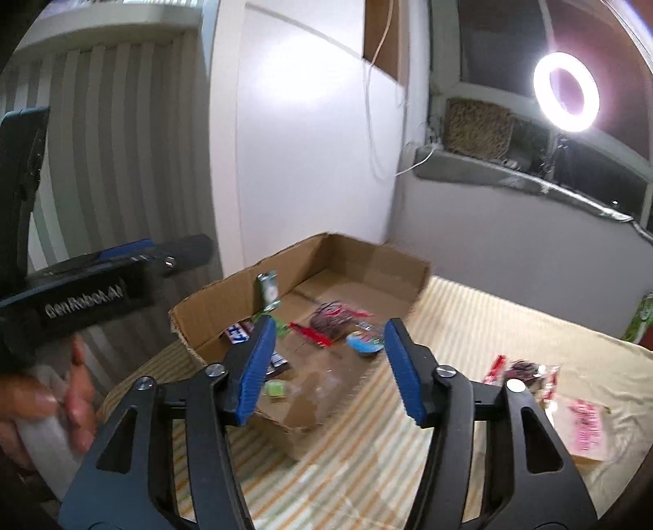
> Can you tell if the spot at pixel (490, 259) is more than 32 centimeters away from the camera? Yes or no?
Yes.
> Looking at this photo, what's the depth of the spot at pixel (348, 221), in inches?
21.5 inches.
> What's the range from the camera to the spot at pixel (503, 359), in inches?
8.4 inches.
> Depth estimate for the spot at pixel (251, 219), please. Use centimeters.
30.2 centimeters.
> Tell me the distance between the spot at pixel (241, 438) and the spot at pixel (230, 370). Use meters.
0.127 meters.
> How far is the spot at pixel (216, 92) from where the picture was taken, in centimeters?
19.1 centimeters.
